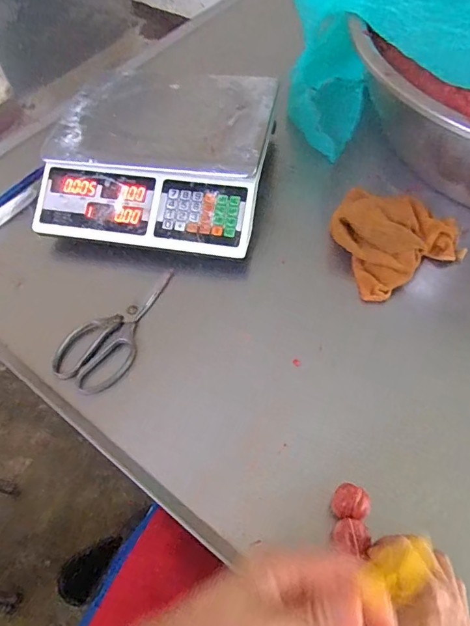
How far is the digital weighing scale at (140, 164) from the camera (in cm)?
72.2
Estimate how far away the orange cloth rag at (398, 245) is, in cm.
66.3
